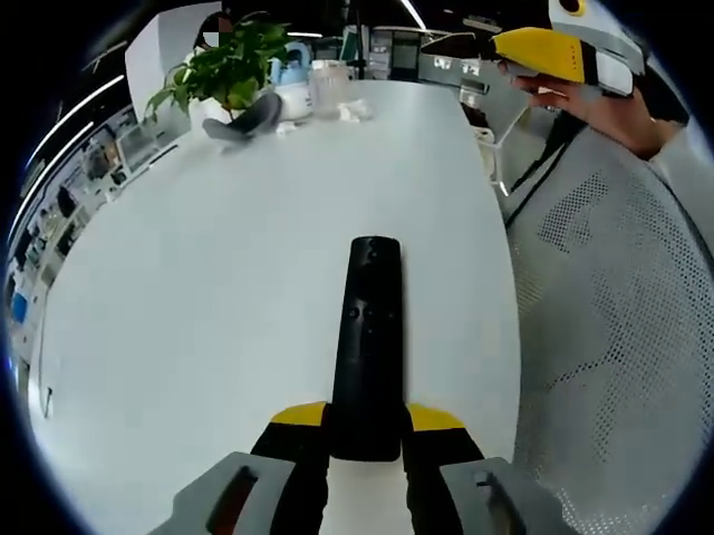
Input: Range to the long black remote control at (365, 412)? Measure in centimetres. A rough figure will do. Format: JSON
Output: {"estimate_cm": 10}
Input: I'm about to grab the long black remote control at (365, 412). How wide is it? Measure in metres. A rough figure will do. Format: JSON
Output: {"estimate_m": 0.03}
